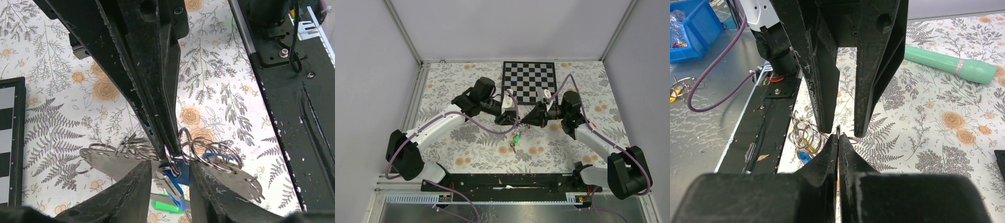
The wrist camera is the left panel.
**How far away is the blue key @ column 179, row 178 from the hand's fingertips? Tell me briefly.**
From the end effector fingertips to the blue key @ column 179, row 178 it is 1.4 cm.

